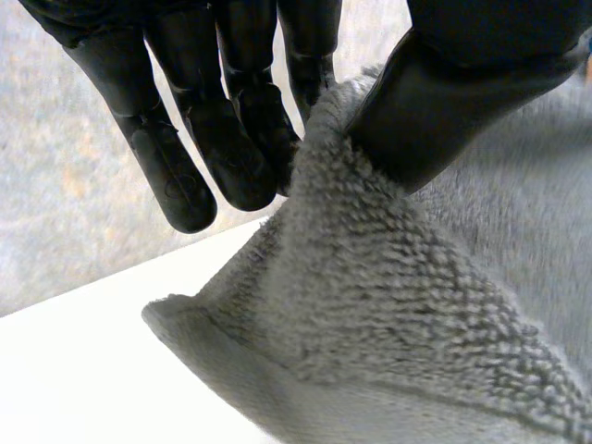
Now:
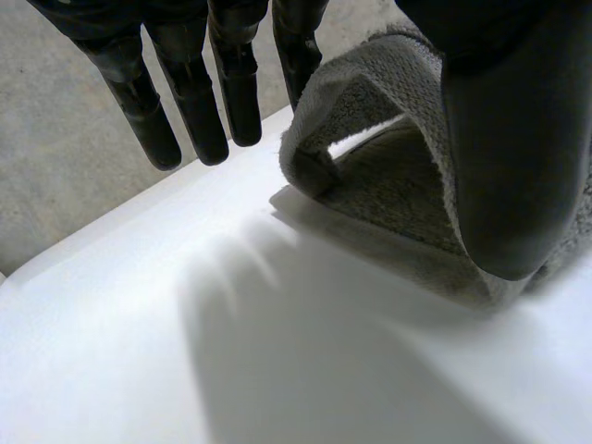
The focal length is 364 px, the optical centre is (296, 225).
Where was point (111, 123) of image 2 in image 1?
[83, 210]
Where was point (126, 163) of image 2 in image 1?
[86, 250]
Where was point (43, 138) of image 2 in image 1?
[3, 213]
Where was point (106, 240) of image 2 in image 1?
[54, 348]
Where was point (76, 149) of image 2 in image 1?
[36, 229]
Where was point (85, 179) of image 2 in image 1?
[36, 261]
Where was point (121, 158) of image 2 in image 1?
[83, 245]
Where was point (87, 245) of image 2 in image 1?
[26, 348]
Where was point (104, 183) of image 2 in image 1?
[57, 268]
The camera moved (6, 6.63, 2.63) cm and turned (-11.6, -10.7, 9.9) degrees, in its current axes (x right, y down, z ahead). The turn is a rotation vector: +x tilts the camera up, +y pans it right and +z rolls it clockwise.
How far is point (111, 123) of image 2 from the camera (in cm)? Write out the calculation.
In image 1: (83, 210)
Lens distortion: small
Without the rotation = (83, 210) rotated by (11.6, 10.7, -9.9) degrees = (158, 169)
Shift in x = 158 − 111 = 47 px
Pixels from centre = 158 − 296 = -138 px
Depth = (focal length × move right − pixels from centre × move ahead) ÷ shift = (364 × 6 − (-138) × 2.63) ÷ 47 = (2184 − (-362.94)) ÷ 47 = 2546.94 ÷ 47 = 54.2 cm
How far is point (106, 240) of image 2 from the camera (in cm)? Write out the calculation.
In image 1: (54, 348)
Lens distortion: small
Without the rotation = (54, 348) rotated by (11.6, 10.7, -9.9) degrees = (166, 292)
Shift in x = 166 − 106 = 60 px
Pixels from centre = 166 − 296 = -130 px
Depth = (focal length × move right − pixels from centre × move ahead) ÷ shift = (364 × 6 − (-130) × 2.63) ÷ 60 = (2184 − (-341.9)) ÷ 60 = 2525.9 ÷ 60 = 42.1 cm
